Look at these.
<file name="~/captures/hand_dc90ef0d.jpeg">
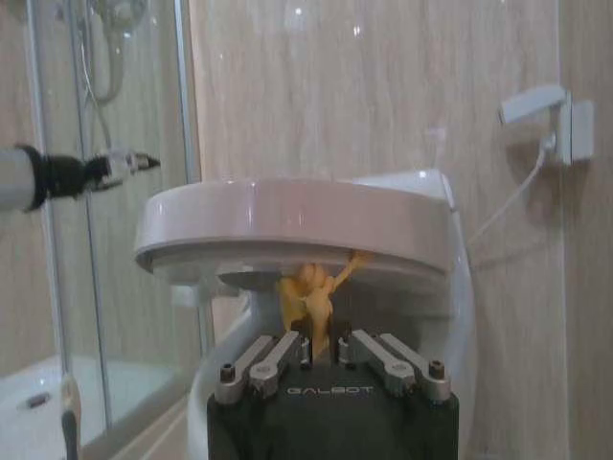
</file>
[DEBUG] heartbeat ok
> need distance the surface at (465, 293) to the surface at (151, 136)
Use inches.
35.2 inches
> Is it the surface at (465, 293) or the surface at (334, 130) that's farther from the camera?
The surface at (334, 130)
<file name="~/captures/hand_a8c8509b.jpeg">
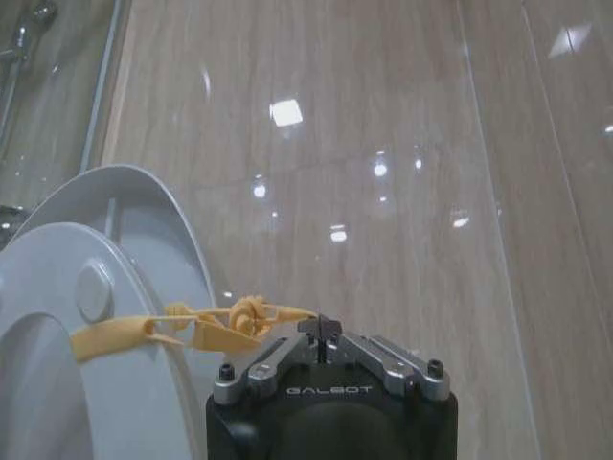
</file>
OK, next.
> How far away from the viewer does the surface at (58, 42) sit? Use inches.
47.0 inches
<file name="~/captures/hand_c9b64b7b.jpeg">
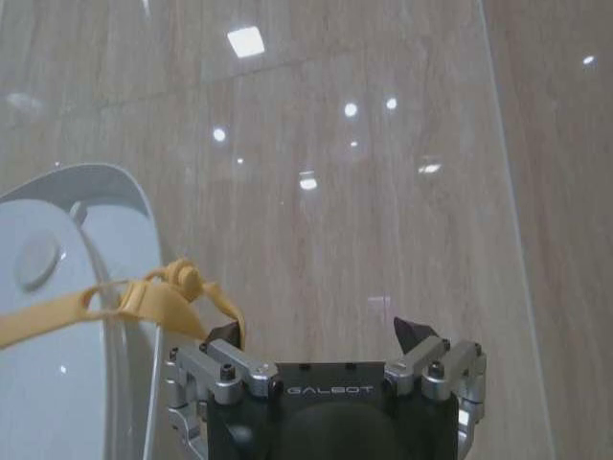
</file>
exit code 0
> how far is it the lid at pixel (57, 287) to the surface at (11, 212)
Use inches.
3.7 inches
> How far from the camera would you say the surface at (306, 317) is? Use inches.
17.4 inches
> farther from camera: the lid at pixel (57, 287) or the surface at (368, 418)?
The lid at pixel (57, 287)
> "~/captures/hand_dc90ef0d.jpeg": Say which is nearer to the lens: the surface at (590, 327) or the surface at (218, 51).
The surface at (590, 327)
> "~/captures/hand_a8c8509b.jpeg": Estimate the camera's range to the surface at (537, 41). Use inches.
14.4 inches
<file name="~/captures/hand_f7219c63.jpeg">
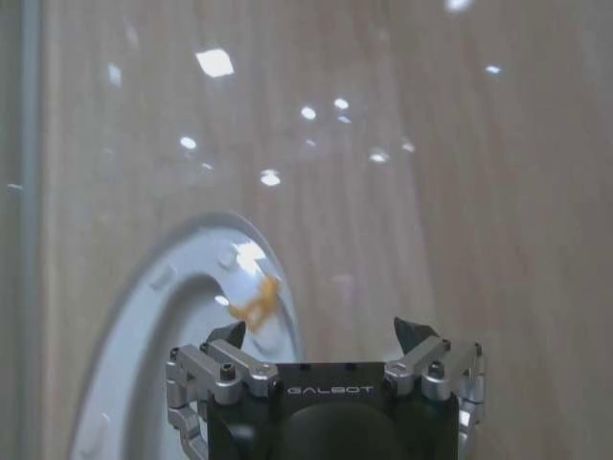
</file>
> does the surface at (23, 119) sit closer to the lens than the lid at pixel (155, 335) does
No
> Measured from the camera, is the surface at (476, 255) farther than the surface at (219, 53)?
No
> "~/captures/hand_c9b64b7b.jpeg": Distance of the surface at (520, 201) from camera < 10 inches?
No
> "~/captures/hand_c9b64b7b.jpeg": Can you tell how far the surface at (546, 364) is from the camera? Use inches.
13.6 inches
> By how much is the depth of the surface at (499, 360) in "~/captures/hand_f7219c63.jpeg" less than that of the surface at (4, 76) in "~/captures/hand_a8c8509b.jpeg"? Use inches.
31.3 inches
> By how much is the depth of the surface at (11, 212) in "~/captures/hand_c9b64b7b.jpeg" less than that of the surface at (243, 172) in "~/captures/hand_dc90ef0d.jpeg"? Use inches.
31.1 inches
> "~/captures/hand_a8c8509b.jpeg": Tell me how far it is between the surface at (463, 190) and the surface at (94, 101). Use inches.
43.3 inches
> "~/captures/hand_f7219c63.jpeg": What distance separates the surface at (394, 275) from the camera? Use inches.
30.8 inches
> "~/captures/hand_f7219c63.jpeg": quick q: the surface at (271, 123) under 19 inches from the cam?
No
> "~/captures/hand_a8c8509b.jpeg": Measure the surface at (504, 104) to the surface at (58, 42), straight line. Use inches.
59.6 inches
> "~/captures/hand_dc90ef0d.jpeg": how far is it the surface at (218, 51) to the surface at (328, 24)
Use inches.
15.1 inches
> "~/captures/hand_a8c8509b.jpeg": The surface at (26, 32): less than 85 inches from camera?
Yes
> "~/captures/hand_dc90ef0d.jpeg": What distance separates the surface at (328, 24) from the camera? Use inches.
36.1 inches
